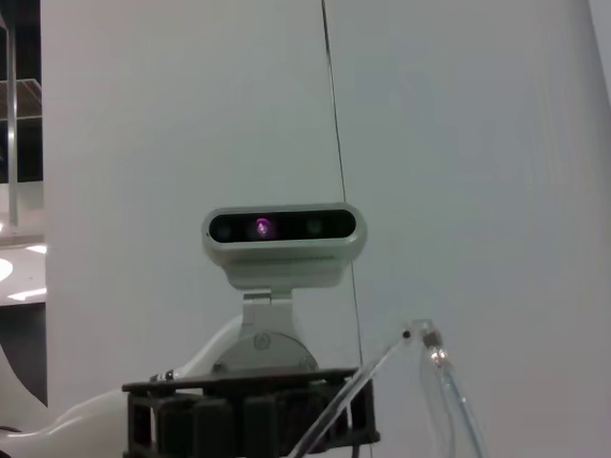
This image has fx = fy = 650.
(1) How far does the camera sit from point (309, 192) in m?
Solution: approximately 0.860 m
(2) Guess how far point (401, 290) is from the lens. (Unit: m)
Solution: approximately 0.842 m
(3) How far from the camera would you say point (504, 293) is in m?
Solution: approximately 0.839 m
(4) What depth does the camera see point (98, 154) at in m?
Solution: approximately 0.872 m
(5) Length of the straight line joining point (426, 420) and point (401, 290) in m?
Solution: approximately 0.165 m
